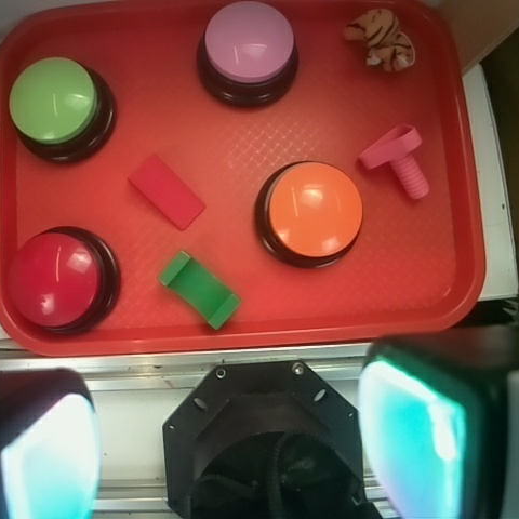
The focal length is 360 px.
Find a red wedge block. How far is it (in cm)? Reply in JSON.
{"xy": [165, 191], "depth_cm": 29.7}
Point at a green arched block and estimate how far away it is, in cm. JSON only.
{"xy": [198, 288], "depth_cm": 28.9}
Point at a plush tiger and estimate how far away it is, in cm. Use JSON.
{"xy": [380, 40], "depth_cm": 27.6}
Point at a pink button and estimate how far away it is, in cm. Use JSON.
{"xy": [248, 49], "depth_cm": 28.1}
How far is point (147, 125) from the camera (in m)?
0.304
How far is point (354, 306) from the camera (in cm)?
29.9
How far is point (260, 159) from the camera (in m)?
0.304
